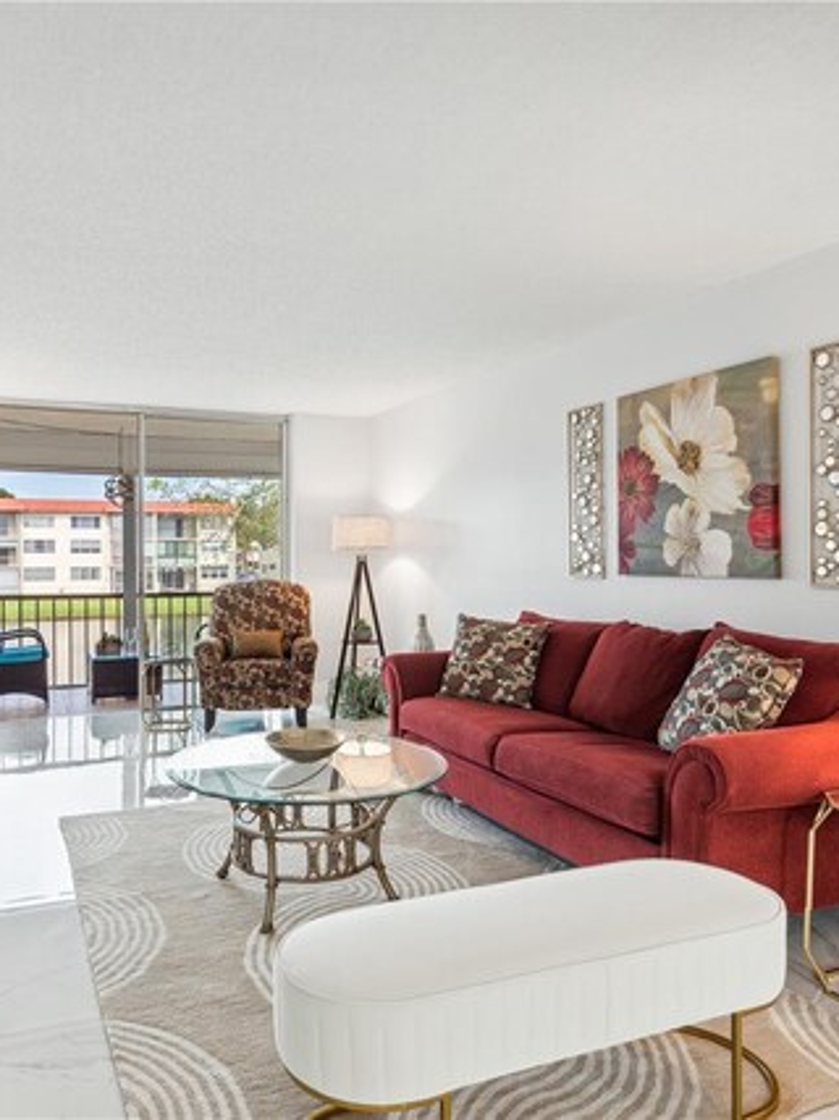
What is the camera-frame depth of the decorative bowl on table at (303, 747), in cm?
326.8
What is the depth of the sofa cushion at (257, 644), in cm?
585.9
